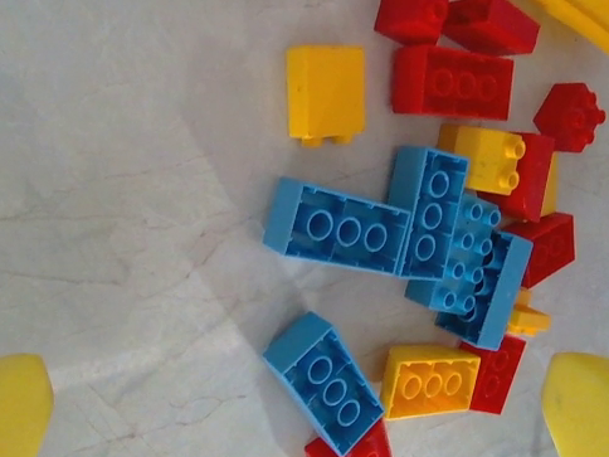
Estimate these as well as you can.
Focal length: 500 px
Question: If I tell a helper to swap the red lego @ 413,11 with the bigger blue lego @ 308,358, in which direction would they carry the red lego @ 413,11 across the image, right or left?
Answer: left

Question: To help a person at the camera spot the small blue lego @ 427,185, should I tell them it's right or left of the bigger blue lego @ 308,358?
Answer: right

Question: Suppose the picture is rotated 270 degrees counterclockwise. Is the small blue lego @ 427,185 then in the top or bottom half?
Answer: bottom

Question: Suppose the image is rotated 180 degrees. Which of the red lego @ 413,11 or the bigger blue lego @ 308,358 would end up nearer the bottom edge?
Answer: the red lego

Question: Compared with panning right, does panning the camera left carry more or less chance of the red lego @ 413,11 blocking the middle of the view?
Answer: less

